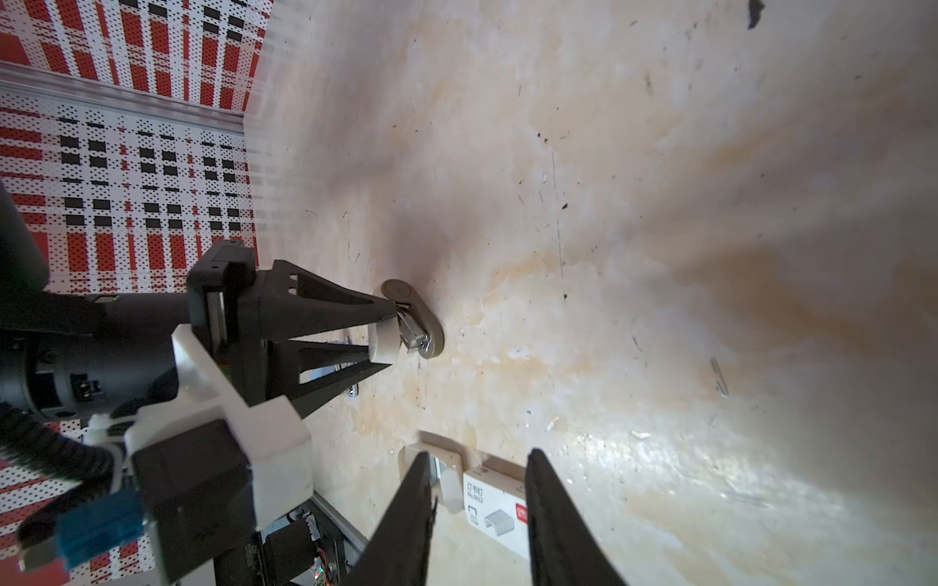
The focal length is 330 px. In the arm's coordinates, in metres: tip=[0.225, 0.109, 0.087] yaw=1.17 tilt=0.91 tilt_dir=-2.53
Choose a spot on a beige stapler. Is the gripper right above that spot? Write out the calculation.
Beige stapler: at (403, 293)
Spot straight below the gripper: (604, 399)
Offset right in the picture: about -0.148 m
Offset up in the picture: about 0.041 m
Picture right, in the arm's axes = (cos(yaw), sin(yaw)) = (cos(1.17), sin(1.17)) = (0.390, 0.921)
Picture up, in the arm's axes = (-sin(yaw), cos(yaw)) = (-0.921, 0.390)
Move = offset right * picture right + offset up * picture up = -0.148 * (0.390, 0.921) + 0.041 * (-0.921, 0.390) = (-0.095, -0.120) m
Target = tip + move = (0.225, 0.109) + (-0.095, -0.120) = (0.130, -0.011) m
Length of the move = sqrt((-0.095)^2 + (-0.120)^2) = 0.153 m
Lined up (within 0.02 m)? 0.153 >= 0.02, so no
